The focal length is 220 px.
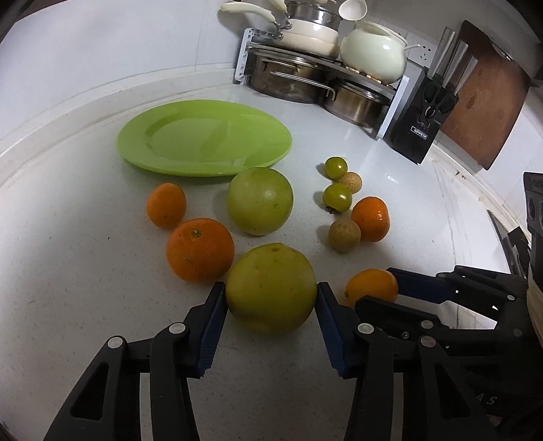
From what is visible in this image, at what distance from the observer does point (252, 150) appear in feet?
0.809

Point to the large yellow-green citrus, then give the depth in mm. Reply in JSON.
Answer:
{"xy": [271, 287], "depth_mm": 95}

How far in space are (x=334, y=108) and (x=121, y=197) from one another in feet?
1.629

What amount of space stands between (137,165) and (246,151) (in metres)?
0.123

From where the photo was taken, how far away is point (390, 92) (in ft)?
1.139

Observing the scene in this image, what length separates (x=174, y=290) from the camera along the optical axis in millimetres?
127

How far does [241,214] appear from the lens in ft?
0.482

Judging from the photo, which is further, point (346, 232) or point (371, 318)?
point (346, 232)

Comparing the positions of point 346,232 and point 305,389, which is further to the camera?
point 346,232

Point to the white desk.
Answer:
(77, 274)

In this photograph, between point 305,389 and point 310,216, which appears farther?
point 310,216

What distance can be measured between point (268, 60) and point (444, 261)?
0.514 metres

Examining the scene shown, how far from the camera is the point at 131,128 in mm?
221

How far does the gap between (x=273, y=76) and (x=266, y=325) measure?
1.683 ft

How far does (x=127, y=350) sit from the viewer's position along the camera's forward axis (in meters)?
0.058

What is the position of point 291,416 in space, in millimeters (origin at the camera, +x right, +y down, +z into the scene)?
(12, 110, 86)

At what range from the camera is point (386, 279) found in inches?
5.07

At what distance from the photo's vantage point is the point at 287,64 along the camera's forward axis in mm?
405

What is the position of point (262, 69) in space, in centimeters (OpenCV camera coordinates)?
(-2.1, -36.4, 43.7)
